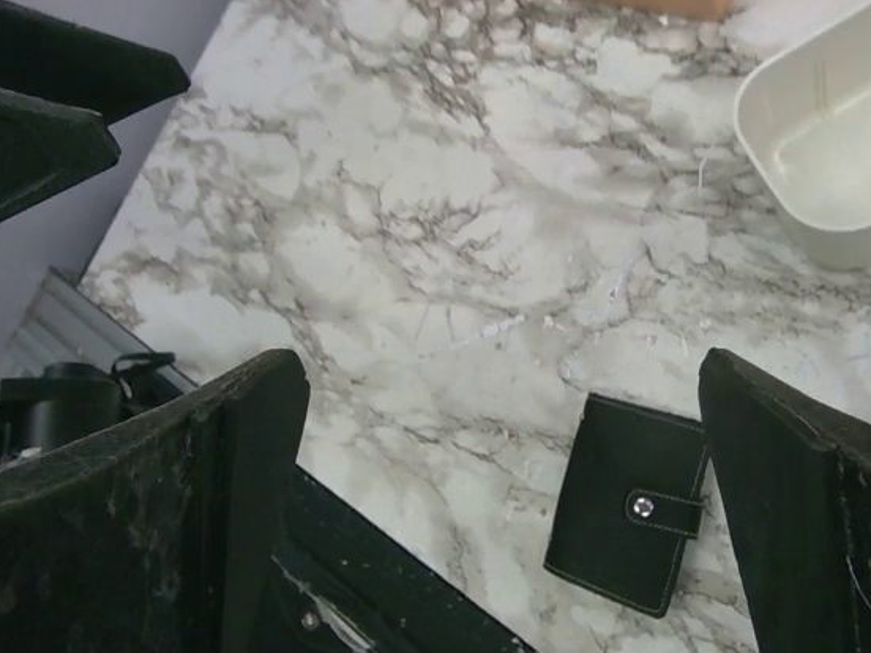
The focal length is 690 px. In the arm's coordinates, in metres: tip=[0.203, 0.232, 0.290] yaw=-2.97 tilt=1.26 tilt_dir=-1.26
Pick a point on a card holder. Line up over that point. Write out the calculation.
Card holder: at (628, 503)
Where the gripper would land: (718, 467)
Error right in the picture ≈ -0.047 m
Error up in the picture ≈ -0.019 m
Picture right, in the arm's axes = (cos(yaw), sin(yaw)) = (cos(-2.97), sin(-2.97)) = (-0.985, -0.171)
Picture up, in the arm's axes = (-sin(yaw), cos(yaw)) = (0.171, -0.985)
Move = error right · picture right + error up · picture up = -0.047 · (-0.985, -0.171) + (-0.019) · (0.171, -0.985) = (0.043, 0.027) m
New position = tip + move = (0.203, 0.232) + (0.043, 0.027) = (0.246, 0.259) m
Distance to move = √(0.043² + 0.027²) = 0.051 m
Lined up before the move (within 0.02 m)? 0.051 ≥ 0.02, so no
